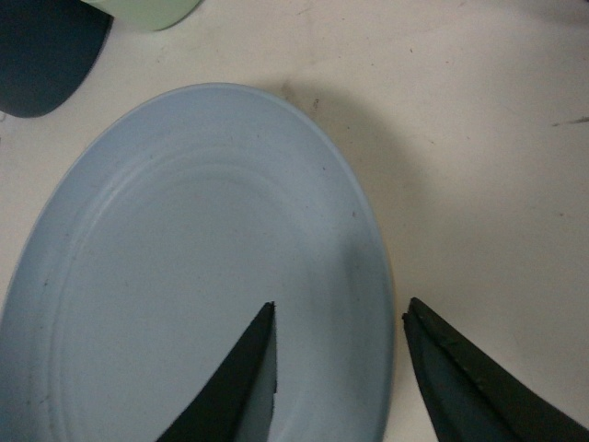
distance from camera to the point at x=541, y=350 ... 0.119 metres
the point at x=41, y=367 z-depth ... 0.203 metres
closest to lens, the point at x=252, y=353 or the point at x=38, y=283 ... The point at x=252, y=353
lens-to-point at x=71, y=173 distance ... 0.219 metres
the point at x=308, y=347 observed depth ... 0.147 metres
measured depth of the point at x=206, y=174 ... 0.196 metres
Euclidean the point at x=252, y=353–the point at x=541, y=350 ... 0.099 metres
